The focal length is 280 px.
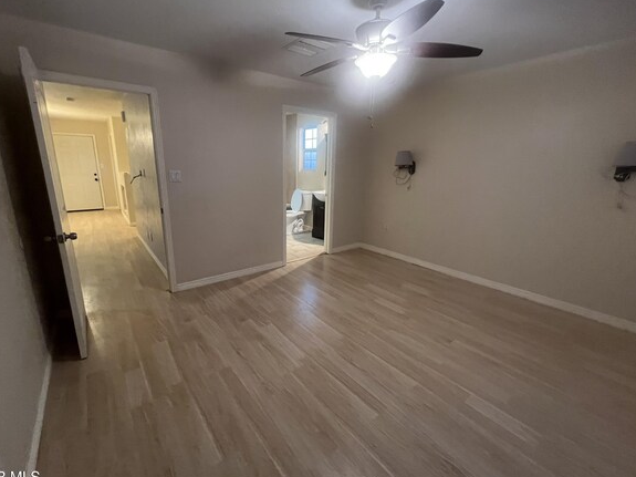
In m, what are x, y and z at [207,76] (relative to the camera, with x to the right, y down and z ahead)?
(-1.11, -1.61, 2.77)

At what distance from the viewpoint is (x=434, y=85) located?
3559mm

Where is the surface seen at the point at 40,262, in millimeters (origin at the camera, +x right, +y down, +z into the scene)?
(-2193, 190, 2155)

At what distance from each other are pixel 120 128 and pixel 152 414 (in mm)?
6934

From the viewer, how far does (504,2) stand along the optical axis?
1.81m

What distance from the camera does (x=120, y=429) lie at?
1439 millimetres

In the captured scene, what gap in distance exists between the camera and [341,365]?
6.49 feet

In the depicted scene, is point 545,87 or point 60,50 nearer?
point 60,50

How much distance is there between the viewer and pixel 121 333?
7.36 ft

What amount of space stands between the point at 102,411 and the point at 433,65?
3.86 meters

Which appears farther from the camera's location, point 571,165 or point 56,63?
point 571,165

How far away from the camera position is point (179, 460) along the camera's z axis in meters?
1.31

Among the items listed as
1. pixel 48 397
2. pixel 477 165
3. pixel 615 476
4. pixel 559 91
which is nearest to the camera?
pixel 615 476

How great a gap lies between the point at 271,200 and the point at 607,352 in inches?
132

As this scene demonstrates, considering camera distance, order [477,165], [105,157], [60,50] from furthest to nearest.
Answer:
[105,157]
[477,165]
[60,50]

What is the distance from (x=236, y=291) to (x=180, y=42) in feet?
7.75

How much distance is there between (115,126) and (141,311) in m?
5.86

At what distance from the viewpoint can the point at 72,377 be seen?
5.77ft

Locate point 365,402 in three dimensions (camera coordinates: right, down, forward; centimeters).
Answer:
(27, 96, 169)

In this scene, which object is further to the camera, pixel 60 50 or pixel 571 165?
pixel 571 165

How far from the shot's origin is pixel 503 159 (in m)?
3.12

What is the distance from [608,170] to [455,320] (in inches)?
72.1

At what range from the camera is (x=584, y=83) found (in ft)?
8.39
